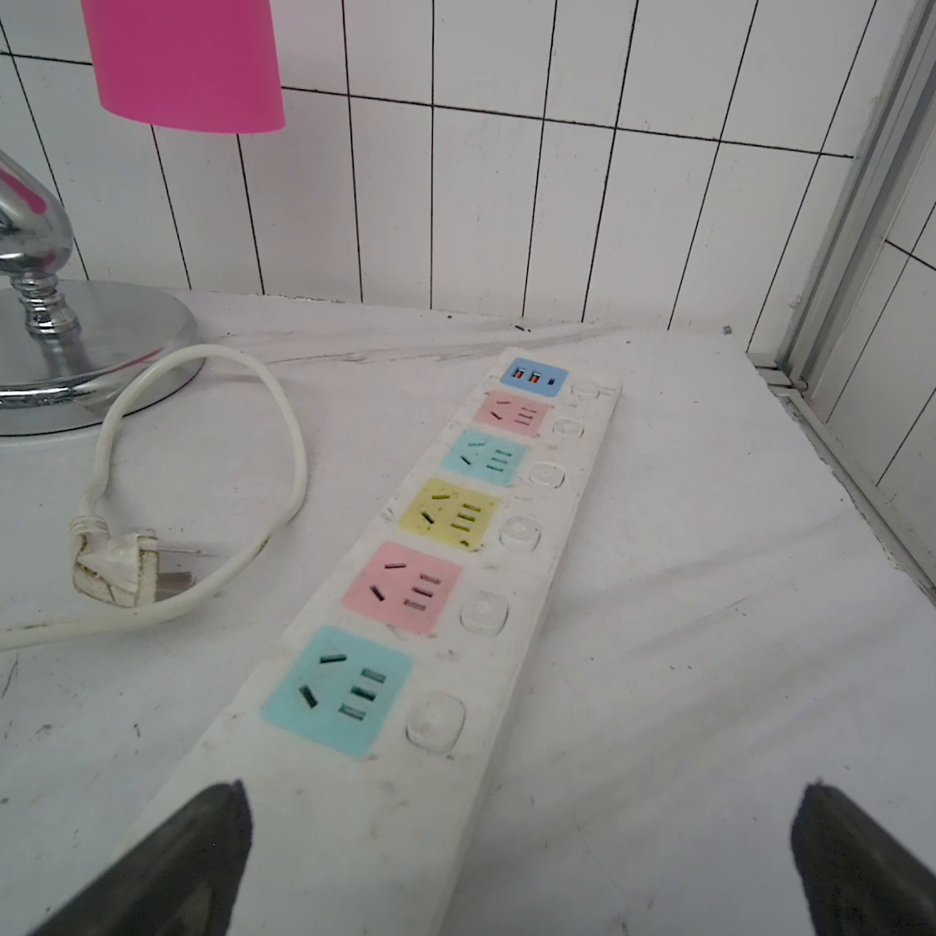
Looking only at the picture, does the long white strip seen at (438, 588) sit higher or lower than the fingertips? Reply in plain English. The long white strip seen at (438, 588) is higher in the picture.
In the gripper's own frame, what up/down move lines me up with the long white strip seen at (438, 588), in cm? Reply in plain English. It's 3 cm down in the gripper's frame.
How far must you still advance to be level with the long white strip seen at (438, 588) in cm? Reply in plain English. About 11 cm along the axis.
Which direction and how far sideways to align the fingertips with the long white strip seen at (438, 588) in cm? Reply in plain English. From here, 3 cm to the left.
